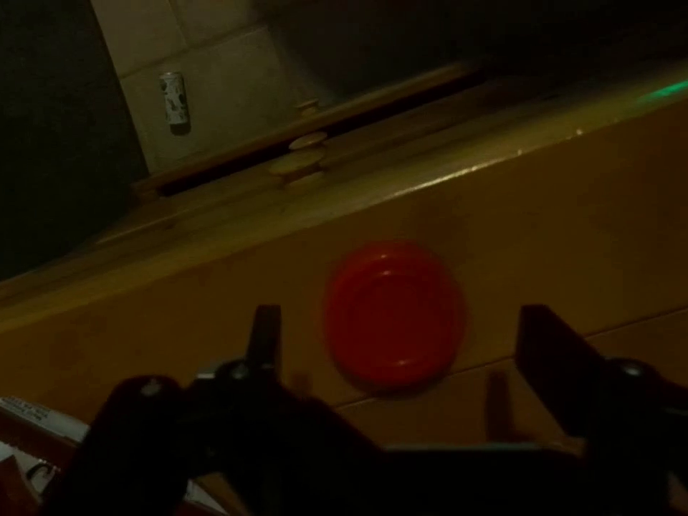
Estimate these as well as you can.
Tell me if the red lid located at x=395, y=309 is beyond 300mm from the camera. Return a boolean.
False
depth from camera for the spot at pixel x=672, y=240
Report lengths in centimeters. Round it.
21cm.
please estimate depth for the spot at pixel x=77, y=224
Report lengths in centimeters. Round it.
102cm.
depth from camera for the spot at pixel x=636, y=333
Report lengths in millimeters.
221mm.
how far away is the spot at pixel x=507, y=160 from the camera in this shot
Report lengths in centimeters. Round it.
19cm.
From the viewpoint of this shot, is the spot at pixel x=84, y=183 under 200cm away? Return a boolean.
True
